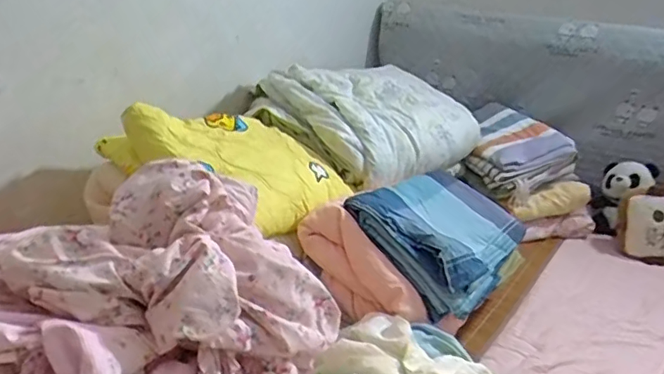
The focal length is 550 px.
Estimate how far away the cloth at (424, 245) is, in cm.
108.8
